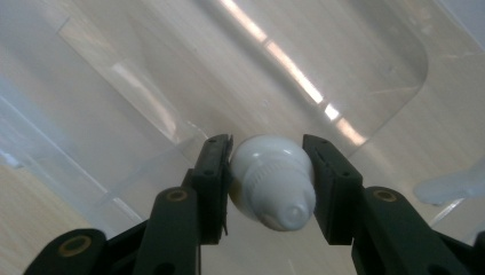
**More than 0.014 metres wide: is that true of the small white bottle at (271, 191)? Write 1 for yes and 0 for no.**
1

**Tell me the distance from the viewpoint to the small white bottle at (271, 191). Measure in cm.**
The small white bottle at (271, 191) sits about 7.2 centimetres away.

